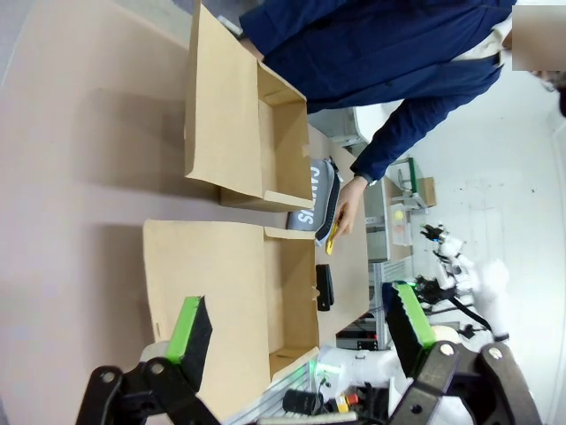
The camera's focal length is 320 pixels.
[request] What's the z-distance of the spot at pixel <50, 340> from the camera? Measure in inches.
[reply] roughly 10.1 inches
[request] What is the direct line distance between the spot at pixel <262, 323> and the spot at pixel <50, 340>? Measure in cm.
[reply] roughly 28.5 centimetres
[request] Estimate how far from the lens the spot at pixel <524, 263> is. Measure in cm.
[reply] roughly 259.3 centimetres
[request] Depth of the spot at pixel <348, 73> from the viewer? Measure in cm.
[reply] roughly 66.9 centimetres
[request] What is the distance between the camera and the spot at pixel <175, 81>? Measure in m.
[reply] roughly 0.448 metres
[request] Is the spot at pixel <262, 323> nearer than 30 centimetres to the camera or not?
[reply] no
